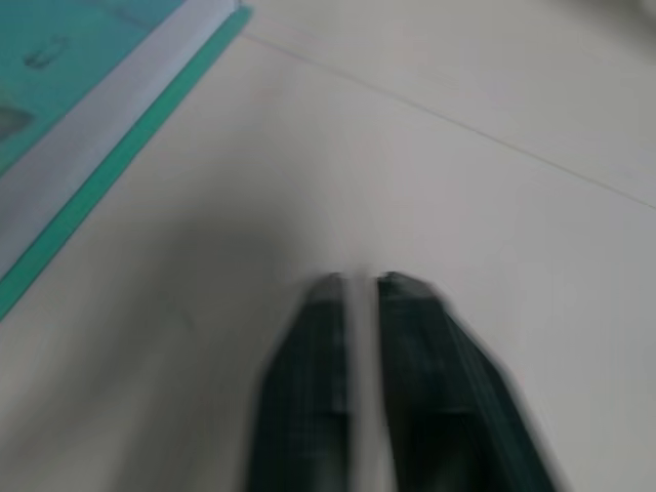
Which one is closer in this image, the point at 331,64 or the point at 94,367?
the point at 94,367

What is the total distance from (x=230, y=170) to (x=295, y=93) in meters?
0.043

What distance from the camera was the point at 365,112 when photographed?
148mm

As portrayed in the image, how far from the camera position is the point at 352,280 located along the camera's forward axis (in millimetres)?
110

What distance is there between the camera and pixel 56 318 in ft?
0.284

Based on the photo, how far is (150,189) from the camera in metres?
0.108

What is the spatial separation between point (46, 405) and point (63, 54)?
0.094 metres

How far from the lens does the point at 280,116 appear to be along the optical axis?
135 millimetres

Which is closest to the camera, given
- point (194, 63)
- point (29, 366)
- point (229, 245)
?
point (29, 366)

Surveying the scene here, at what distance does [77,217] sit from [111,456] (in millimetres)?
55

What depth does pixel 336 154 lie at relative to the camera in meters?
0.133

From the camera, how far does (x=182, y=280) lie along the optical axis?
0.098 m

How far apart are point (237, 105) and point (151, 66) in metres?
0.028

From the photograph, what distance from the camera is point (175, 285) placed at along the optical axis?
0.318 feet

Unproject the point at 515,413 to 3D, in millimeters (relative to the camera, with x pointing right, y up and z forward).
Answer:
(29, -26, 61)

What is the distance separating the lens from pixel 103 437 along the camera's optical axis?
0.078 meters

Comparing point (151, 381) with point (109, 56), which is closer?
point (151, 381)

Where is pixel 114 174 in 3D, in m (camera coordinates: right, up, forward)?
(-0.055, 0.019, 0.106)

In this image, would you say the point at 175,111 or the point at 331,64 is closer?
the point at 175,111

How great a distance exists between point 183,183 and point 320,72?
7.3 centimetres

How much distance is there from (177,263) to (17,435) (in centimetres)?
4.5

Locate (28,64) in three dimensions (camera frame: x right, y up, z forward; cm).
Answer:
(-8.0, 4.9, 10.8)

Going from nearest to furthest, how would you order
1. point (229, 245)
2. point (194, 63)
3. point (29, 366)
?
point (29, 366)
point (229, 245)
point (194, 63)
